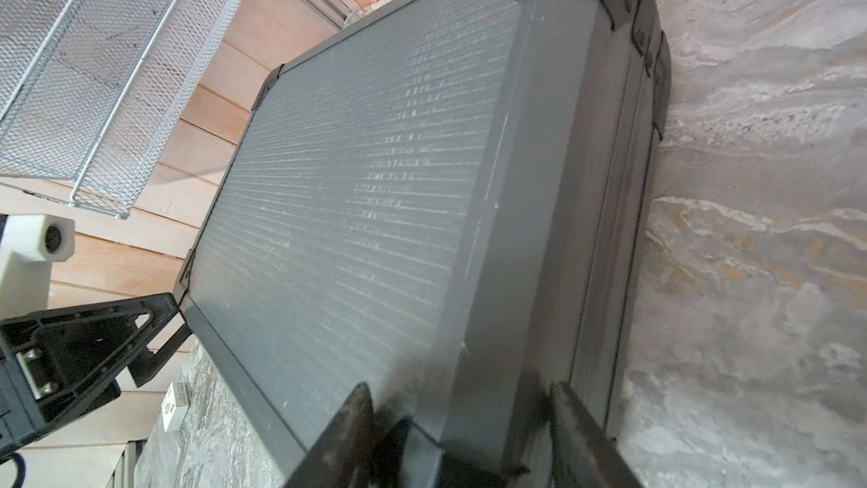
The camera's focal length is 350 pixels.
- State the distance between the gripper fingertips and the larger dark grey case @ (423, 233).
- 5 centimetres
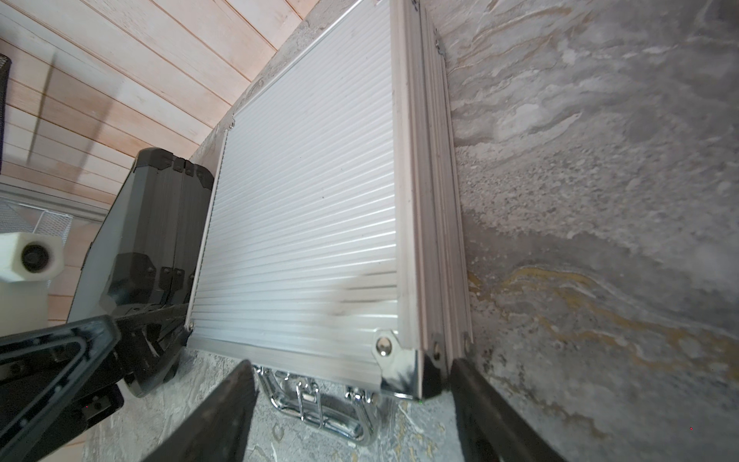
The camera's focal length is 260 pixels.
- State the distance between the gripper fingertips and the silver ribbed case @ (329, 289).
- 4 centimetres
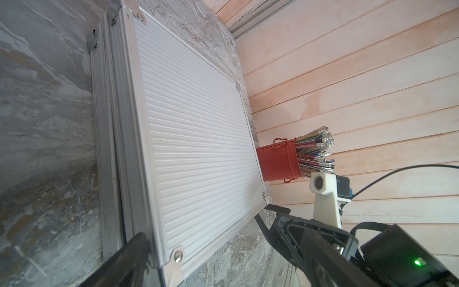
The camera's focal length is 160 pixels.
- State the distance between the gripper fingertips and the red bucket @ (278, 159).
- 31 centimetres
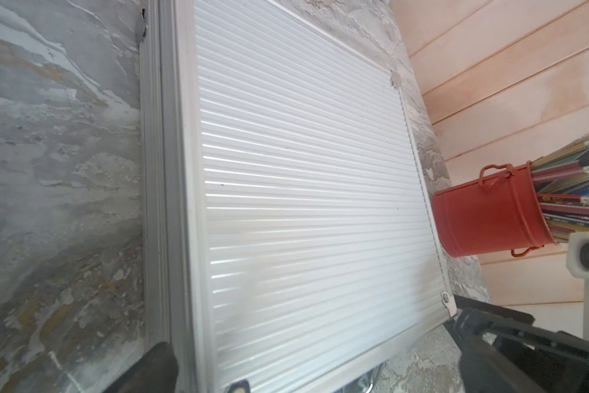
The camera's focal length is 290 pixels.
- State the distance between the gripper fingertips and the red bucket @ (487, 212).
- 32 centimetres
